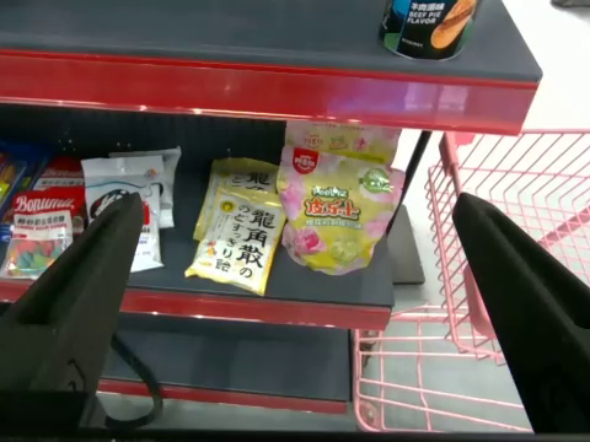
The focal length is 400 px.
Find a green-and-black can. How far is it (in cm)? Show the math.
Location: (427, 25)
Endpoints: (380, 30), (470, 30)
Span in pixels = 470 − 380 = 90 px
True span ≈ 6.2 cm
Distance from the camera = focal length × true span / span in pixels = 400 × 6.2 / 90 = 27.6 cm
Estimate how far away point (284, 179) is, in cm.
58.1
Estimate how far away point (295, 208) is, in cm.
59.5
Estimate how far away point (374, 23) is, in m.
0.329
